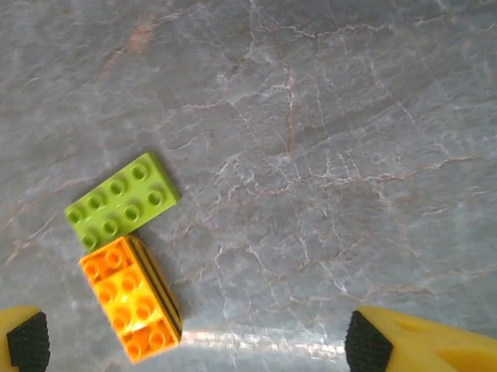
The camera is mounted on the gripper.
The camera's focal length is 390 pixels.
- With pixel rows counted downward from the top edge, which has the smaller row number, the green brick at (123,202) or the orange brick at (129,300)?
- The green brick.
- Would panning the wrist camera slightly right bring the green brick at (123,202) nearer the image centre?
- No.
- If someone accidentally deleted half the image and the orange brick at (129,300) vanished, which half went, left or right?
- Left.
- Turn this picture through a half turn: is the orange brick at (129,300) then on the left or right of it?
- Right.
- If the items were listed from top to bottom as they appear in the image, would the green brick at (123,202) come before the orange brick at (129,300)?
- Yes.
